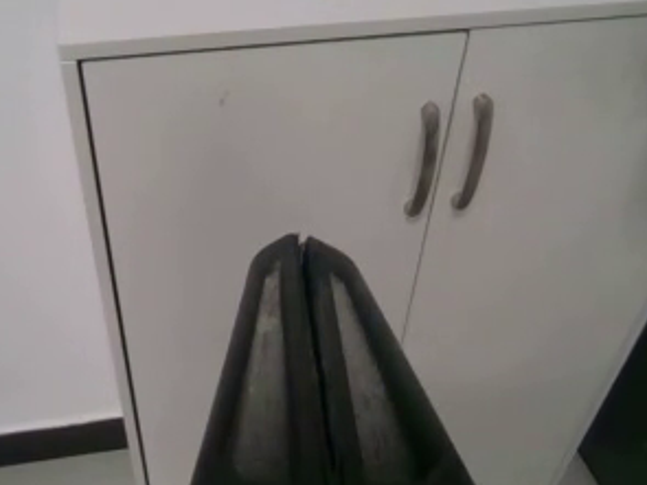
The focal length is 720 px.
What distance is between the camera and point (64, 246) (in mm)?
823

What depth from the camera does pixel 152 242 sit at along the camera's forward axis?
493mm

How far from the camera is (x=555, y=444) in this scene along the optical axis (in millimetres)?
850

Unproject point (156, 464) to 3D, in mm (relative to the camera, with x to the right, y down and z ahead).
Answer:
(-158, 210, 655)

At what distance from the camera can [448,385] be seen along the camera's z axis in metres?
0.715

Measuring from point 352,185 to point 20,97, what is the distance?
0.380 meters

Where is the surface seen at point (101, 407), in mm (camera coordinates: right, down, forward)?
(-324, 241, 1011)

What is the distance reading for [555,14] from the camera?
487 millimetres

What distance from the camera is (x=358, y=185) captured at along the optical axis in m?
0.525

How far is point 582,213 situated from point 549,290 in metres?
0.084

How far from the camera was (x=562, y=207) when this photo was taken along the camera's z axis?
60.2 cm

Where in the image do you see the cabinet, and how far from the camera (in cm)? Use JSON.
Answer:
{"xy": [424, 218], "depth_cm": 56.7}

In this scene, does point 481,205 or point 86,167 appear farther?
point 481,205

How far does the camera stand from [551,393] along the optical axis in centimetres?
77.9

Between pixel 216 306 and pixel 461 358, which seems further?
pixel 461 358

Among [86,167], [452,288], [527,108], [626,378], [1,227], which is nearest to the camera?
[86,167]

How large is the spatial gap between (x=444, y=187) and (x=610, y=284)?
9.10 inches

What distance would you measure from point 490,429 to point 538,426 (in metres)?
0.062
